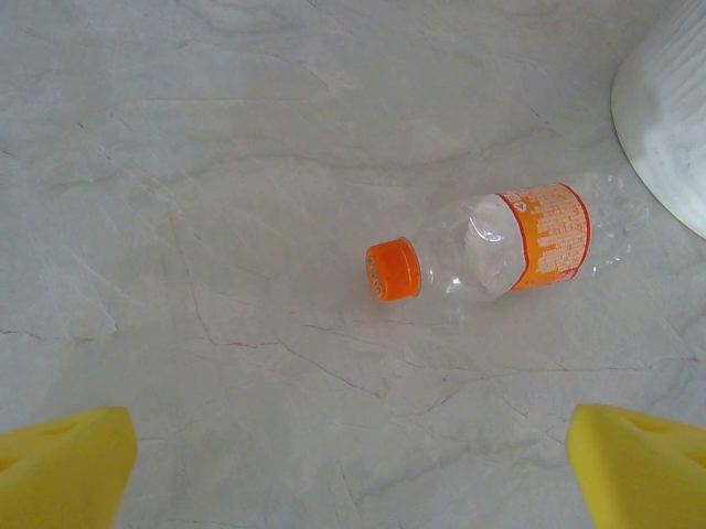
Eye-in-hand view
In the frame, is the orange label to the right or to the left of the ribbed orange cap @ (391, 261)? right
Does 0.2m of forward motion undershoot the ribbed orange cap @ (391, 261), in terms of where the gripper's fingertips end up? No
